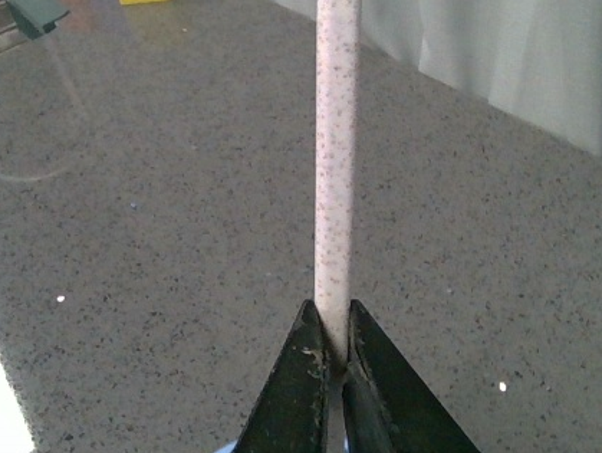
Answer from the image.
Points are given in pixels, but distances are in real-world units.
distance between the spot at (486,271) and the spot at (150,143) - 10.6 in
viewer distance to the spot at (479,396) - 10.9 in
closest between the spot at (229,412) and the spot at (265,401) - The spot at (265,401)
